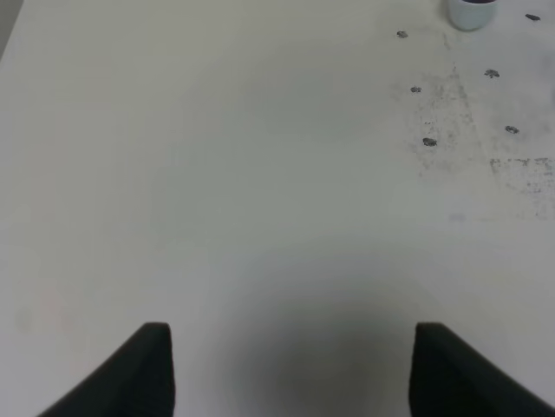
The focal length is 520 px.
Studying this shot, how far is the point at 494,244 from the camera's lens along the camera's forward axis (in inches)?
15.75

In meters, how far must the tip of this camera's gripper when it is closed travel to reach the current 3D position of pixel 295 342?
0.246

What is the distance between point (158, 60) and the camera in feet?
1.719

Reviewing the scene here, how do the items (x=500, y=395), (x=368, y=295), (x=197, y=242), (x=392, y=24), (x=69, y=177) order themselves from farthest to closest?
(x=392, y=24)
(x=69, y=177)
(x=197, y=242)
(x=368, y=295)
(x=500, y=395)

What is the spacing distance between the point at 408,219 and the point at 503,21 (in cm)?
26.6

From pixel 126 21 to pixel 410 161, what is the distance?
335 millimetres

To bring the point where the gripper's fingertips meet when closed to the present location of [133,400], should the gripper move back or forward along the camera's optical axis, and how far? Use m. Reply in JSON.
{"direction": "back", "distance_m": 0.031}

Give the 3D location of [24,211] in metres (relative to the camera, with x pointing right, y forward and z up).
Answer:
(-0.208, 0.429, 0.000)

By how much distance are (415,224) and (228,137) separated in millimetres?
178

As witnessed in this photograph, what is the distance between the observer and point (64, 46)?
540 millimetres

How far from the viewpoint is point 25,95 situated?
503 millimetres

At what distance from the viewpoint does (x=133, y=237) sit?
41.2 centimetres

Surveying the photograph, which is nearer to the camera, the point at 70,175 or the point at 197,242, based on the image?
the point at 197,242

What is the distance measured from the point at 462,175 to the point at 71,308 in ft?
1.052

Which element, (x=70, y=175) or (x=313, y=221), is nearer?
(x=313, y=221)

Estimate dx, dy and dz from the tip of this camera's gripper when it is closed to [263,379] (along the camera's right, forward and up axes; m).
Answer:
(-0.016, 0.225, -0.080)

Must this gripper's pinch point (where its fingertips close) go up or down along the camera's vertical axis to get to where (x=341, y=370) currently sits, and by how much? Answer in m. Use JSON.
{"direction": "down", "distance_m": 0.075}

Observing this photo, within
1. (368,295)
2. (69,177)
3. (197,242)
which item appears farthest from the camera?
(69,177)

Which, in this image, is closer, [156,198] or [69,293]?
[69,293]

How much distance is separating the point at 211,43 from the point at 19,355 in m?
0.337

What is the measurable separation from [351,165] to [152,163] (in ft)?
0.559

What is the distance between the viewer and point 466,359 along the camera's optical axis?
0.332ft

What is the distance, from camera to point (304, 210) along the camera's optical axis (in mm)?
422

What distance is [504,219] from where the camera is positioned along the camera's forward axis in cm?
41.2

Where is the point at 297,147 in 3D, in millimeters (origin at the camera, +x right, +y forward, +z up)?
(14, 458, 56)

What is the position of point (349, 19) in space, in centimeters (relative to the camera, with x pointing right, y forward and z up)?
(6.9, 54.9, 19.9)

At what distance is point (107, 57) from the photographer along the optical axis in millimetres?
528
